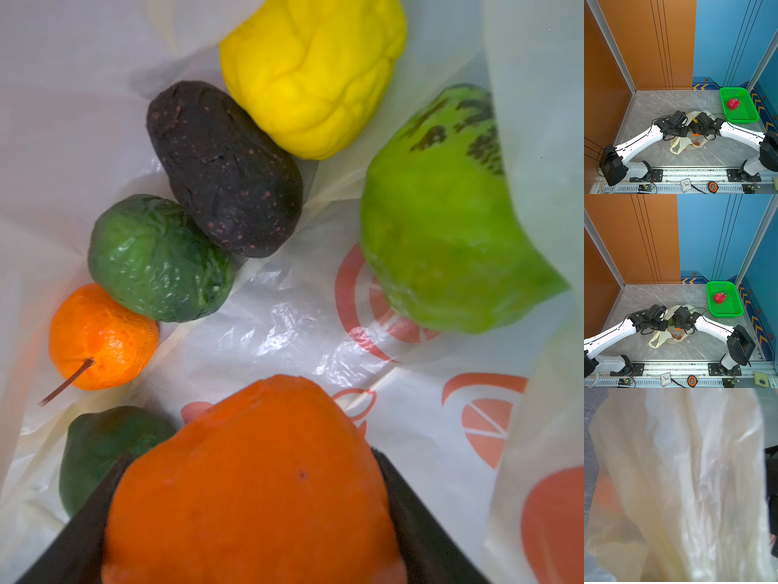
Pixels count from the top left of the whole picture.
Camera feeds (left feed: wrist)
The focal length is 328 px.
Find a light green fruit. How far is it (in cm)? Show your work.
Location: (446, 227)
Edges: (406, 123), (490, 329)
Apparent span = √((490 − 406)² + (329 − 123)²) = 222 px
True span ≈ 7.4 cm
Distance from the camera = focal length × true span ÷ apparent span = 328 × 7.4 ÷ 222 = 10.9 cm
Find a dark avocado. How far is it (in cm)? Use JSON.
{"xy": [223, 167], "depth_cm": 13.0}
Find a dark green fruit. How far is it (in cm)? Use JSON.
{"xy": [157, 257], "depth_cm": 15.0}
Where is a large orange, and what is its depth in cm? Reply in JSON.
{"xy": [248, 495], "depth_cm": 6.8}
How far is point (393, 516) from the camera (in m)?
0.07
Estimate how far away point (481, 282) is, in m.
0.10
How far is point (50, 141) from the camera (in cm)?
23.9
